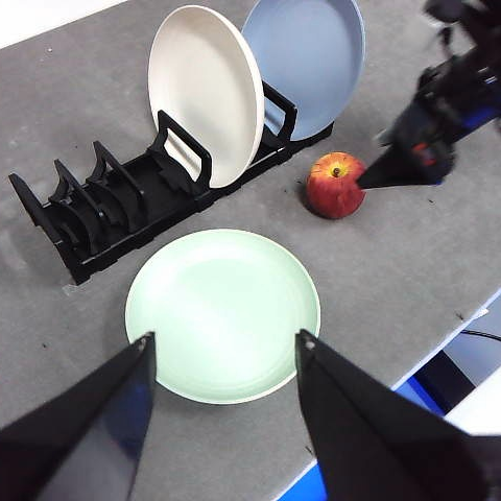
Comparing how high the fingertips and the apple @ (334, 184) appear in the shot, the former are lower.
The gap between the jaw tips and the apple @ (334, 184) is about 43.5 cm.
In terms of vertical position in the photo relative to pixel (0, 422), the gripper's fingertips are further up.
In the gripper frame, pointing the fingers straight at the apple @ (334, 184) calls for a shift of 12.2 cm right and 4.5 cm down.
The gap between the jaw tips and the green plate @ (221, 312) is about 37.9 cm.
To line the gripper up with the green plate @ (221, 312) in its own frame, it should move 0.6 cm left and 16.9 cm down.
